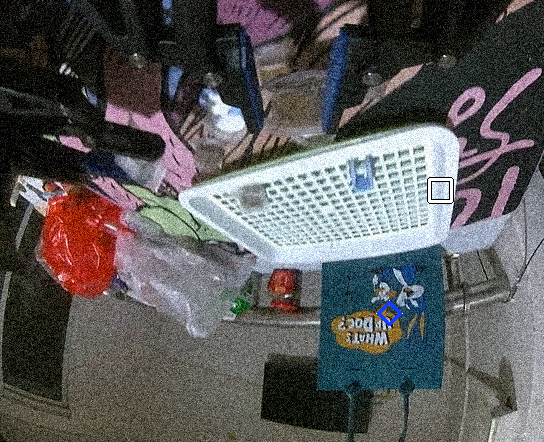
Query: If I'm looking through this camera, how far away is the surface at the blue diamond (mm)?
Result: 443 mm
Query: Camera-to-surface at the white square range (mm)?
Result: 234 mm
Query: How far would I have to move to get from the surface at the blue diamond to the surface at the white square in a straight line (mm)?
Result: 307 mm
